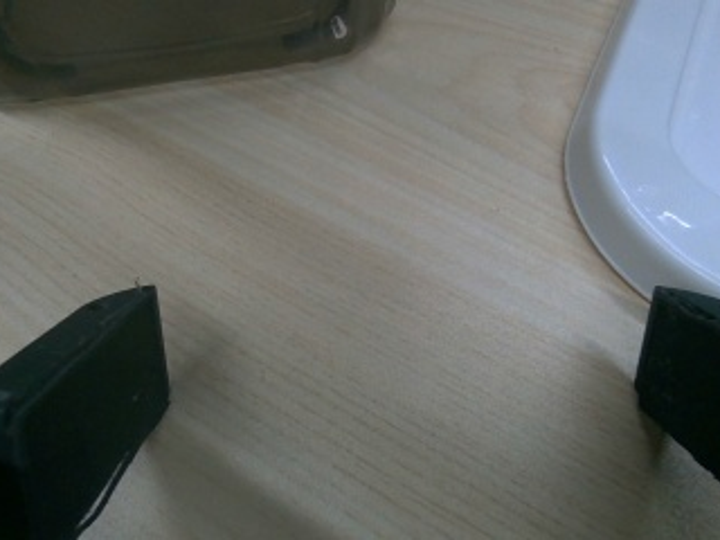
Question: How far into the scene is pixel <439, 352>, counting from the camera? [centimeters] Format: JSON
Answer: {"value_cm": 10}

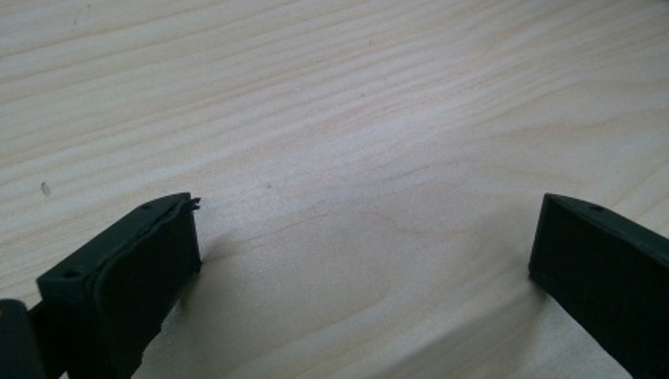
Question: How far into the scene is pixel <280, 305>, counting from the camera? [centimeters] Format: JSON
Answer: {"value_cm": 9}

